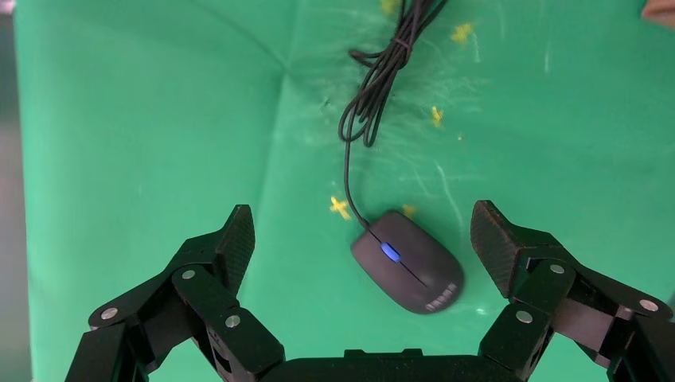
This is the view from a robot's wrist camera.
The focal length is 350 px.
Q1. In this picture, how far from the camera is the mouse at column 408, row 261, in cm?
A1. The camera is 28.2 cm from the mouse at column 408, row 261.

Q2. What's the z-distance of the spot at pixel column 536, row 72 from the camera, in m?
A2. Depth: 0.253 m.

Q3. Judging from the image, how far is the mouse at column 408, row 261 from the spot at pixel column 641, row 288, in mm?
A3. They're about 266 mm apart.

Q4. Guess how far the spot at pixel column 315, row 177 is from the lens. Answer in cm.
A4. About 26.1 cm.

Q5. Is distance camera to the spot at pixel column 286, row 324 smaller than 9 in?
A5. Nope

